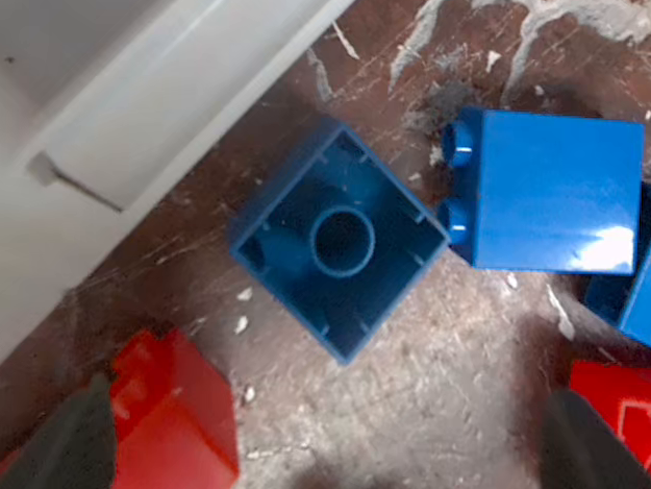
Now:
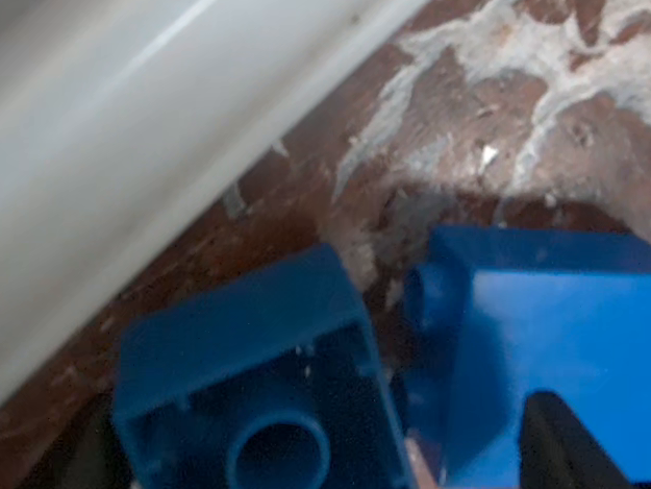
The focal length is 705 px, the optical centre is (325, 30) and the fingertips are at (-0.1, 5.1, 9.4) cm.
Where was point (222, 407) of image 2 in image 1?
[303, 209]
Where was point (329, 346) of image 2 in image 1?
[367, 161]
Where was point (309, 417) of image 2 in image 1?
[358, 209]
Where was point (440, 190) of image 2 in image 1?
[461, 82]
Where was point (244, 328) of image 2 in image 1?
[313, 152]
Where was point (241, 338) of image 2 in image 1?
[311, 157]
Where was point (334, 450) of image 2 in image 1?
[377, 233]
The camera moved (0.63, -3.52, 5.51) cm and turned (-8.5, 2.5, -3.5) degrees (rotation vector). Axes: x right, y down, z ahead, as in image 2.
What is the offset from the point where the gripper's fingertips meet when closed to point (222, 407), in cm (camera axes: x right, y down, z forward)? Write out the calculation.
Same point in image 1: (303, 209)
Lens distortion: small
Without the rotation = (303, 209) rotated by (8.5, -2.5, 3.5) degrees = (266, 99)
Parallax in y = 99 - 407 = -308 px
Pixels from centre = 99 - 30 = 69 px
Depth = (focal length * move down - pixels from centre * move ahead) / parallax = (705 * (-3.52) - 69 * 5.51) / (-308) = (-2481.6 - 380.19) / (-308) = -2861.79 / (-308) = 9.3 cm
Right of the camera ≈ -1.4 cm
Down from the camera ≈ 4.6 cm
From the fingertips = (right, down, depth) - fingertips = (-1.4, 4.6, 9.3) - (-0.1, 5.1, 9.4) = (-1.3, -0.5, -0.1) cm
Would closing now pinch that exact spot? yes
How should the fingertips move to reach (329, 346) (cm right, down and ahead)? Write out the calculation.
Same point in image 1: (367, 161)
Lens distortion: small
Without the rotation = (367, 161) rotated by (8.5, -2.5, 3.5) degrees = (331, 56)
Parallax in y = 56 - 346 = -290 px
Pixels from centre = 56 - 30 = 26 px
Depth = (focal length * move down - pixels from centre * move ahead) / parallax = (705 * (-3.52) - 26 * 5.51) / (-290) = (-2481.6 - 143.26) / (-290) = -2624.86 / (-290) = 9.1 cm
Right of the camera ≈ 0.0 cm
Down from the camera ≈ 3.8 cm
From the fingertips = (right, down, depth) - fingertips = (0.0, 3.8, 9.1) - (-0.1, 5.1, 9.4) = (0.1, -1.3, -0.3) cm
Would closing now pinch that exact spot? maybe
